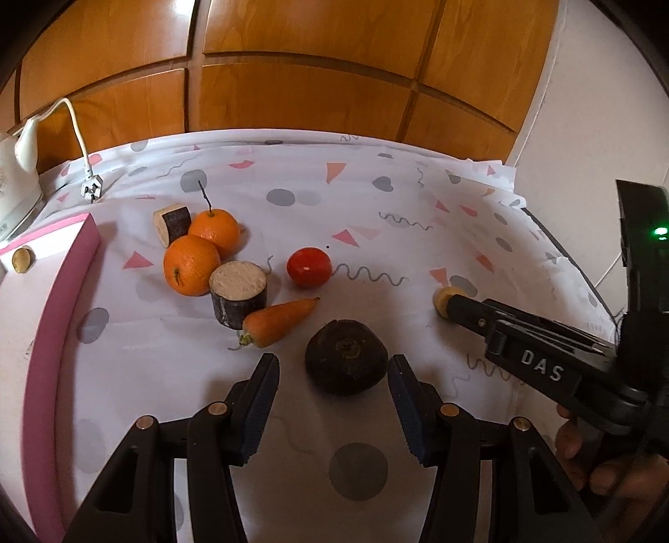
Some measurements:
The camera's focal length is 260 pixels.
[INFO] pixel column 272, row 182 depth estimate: 26.5cm.
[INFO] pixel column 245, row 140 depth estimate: 33.1cm.
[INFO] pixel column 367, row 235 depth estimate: 24.2cm.
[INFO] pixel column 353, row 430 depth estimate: 11.8cm.
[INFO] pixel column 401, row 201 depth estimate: 30.6cm.
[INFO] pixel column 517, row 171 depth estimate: 51.9cm.
